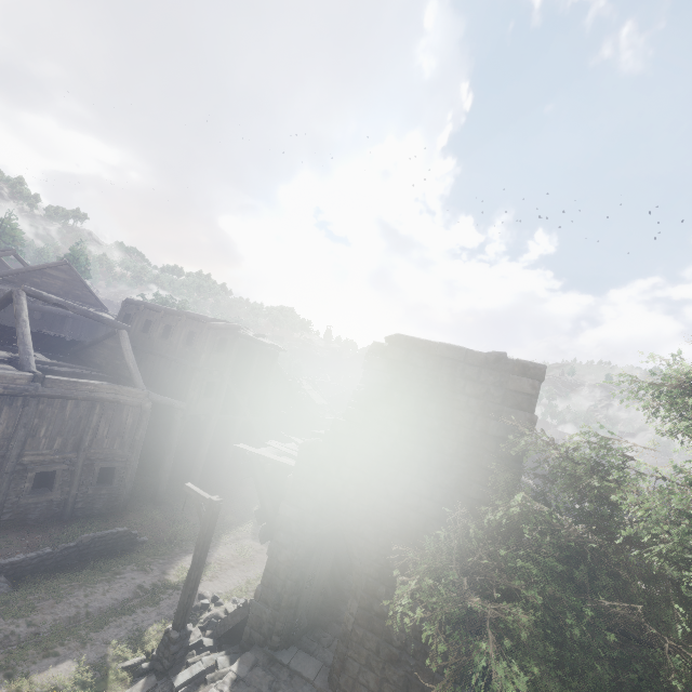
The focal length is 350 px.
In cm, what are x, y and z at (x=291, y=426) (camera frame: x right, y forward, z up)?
(-538, 3409, -794)

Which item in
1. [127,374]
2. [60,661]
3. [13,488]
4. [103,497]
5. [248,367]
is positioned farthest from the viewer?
[248,367]

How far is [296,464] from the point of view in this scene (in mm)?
10609

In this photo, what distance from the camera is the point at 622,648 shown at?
3672 mm

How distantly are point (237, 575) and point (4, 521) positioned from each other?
9.07 meters

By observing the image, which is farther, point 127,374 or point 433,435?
point 127,374

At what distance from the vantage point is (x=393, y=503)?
944 cm

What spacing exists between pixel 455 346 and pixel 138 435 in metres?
16.0

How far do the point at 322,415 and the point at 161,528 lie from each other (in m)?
19.6

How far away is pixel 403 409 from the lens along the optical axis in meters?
9.78

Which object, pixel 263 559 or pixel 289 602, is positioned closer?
pixel 289 602

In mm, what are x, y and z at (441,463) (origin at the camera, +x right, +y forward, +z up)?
(2541, 9188, -3115)

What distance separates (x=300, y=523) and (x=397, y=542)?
292cm

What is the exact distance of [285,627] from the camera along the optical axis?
997cm

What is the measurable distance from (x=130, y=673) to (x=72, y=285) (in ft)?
100

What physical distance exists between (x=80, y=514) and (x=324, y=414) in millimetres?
22608

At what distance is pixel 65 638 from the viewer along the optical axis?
9344 mm

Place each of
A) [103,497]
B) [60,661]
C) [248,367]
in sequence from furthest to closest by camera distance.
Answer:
[248,367], [103,497], [60,661]

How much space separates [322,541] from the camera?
34.7 feet

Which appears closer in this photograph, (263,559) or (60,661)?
(60,661)

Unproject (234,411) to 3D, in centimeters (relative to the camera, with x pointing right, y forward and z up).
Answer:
(-834, 2580, -488)

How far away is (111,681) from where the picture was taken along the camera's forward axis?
28.5ft

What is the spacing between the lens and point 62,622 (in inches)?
390
